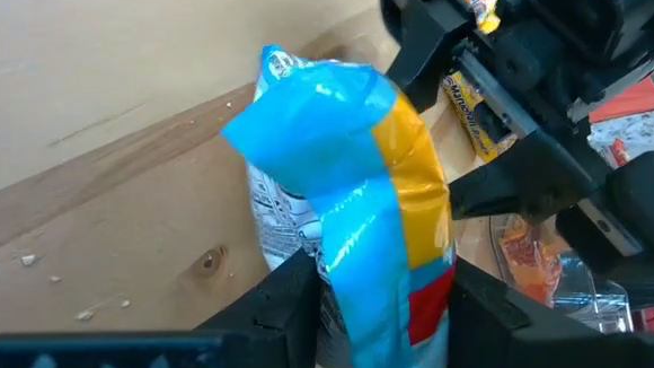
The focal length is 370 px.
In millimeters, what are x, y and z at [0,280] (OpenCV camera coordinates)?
(-74, 22, 84)

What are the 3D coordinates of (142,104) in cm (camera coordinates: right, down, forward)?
(-5.8, -2.5, 11.7)

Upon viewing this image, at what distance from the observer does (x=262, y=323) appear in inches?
2.39

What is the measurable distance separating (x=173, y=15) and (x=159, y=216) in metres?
0.071

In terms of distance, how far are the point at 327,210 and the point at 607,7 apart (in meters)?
0.109

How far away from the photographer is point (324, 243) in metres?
0.072

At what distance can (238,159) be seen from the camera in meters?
0.143

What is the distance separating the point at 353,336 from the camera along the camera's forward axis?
2.81 inches

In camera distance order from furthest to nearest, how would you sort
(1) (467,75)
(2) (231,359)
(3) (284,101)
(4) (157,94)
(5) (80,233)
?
(1) (467,75) → (4) (157,94) → (5) (80,233) → (3) (284,101) → (2) (231,359)

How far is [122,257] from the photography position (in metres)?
0.105

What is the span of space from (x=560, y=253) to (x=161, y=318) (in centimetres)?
38.8

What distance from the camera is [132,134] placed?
113mm

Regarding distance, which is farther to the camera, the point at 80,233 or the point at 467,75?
the point at 467,75

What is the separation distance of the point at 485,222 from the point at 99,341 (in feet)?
1.290

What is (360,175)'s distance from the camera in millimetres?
73

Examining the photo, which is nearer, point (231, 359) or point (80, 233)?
point (231, 359)

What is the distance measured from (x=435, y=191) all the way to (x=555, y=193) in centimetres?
9.9

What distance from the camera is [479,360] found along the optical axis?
6.7cm

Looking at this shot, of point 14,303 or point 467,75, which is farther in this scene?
point 467,75

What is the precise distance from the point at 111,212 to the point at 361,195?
0.075m

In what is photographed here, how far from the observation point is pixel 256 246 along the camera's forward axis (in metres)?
0.142

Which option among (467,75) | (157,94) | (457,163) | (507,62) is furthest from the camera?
(457,163)

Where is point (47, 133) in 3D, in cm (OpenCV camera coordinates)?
(-7.2, -1.3, 9.6)
